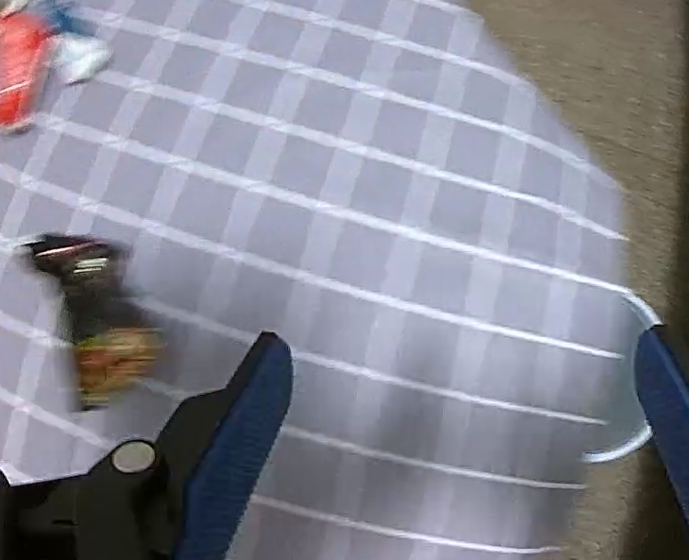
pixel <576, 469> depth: 0.243 m
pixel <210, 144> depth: 0.267 m
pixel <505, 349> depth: 0.253 m
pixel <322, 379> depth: 0.247 m
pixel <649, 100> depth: 1.080 m
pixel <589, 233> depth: 0.268 m
